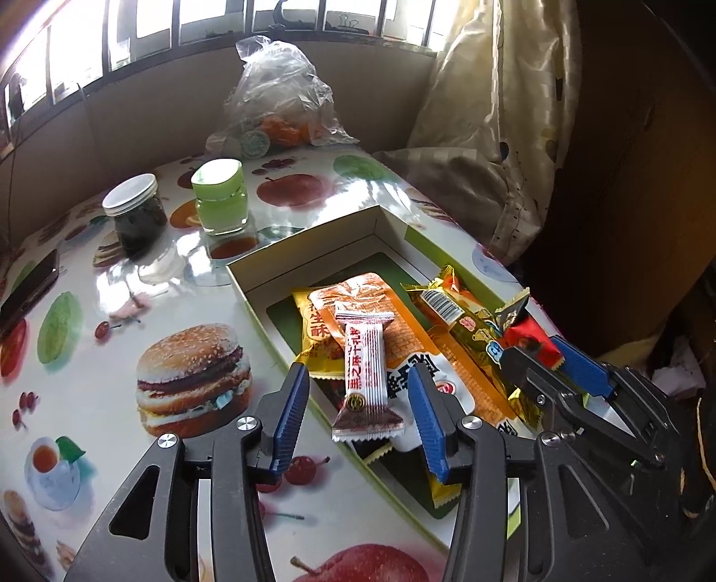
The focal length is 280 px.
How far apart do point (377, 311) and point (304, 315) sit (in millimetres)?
47

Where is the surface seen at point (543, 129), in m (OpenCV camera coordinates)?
(0.390, -0.358, 0.391)

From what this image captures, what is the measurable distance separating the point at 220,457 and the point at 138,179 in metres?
0.317

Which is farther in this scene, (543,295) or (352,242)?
(543,295)

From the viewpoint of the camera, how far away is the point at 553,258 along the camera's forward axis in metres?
0.665

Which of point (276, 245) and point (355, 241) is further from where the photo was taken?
point (355, 241)

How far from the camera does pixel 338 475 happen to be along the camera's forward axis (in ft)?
0.448

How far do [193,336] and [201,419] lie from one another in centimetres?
6.4

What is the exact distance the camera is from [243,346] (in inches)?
7.12

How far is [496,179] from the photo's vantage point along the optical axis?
0.500m

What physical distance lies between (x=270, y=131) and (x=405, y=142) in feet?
1.290

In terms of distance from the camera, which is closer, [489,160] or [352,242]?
[352,242]

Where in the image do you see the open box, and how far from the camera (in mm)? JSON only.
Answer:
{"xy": [251, 287], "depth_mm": 203}

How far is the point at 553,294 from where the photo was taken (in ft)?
2.358

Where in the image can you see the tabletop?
(90, 314)

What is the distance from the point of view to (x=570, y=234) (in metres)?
0.604

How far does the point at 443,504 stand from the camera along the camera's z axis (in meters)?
0.126

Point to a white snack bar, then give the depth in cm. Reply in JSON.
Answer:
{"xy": [365, 372], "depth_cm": 12.9}

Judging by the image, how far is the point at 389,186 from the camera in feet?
1.092

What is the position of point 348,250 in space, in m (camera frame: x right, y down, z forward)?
(-0.007, -0.045, 0.245)
